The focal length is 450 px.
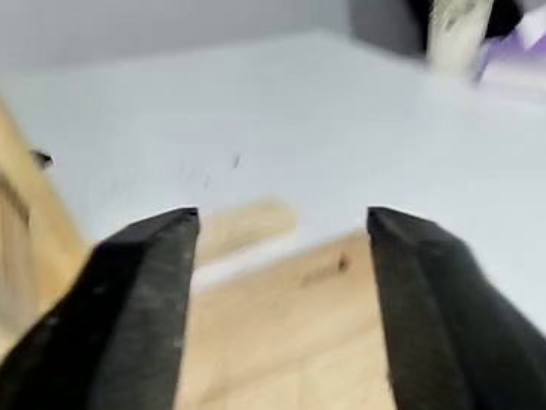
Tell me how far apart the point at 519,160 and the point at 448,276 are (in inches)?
17.10

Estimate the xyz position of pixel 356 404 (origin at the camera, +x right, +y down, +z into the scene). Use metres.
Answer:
(0.040, 0.095, 0.217)

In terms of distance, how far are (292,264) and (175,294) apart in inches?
8.62

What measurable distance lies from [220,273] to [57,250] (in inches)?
4.66

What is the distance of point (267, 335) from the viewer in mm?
255

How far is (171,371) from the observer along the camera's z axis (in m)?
0.09

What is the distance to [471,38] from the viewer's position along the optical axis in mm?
640

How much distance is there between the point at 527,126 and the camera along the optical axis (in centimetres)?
50.8

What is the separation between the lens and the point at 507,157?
1.474 feet

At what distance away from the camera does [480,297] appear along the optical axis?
0.07 metres

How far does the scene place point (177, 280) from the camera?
0.09m

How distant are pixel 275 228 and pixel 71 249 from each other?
0.16 meters

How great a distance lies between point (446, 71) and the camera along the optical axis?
67.6cm

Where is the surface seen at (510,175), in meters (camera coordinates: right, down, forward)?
(0.225, -0.028, 0.418)

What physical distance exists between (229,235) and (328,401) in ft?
0.54

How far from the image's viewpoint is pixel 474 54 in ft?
2.16

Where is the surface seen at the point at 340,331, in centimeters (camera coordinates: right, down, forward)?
(3.8, 7.1, 25.4)

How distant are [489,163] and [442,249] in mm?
412
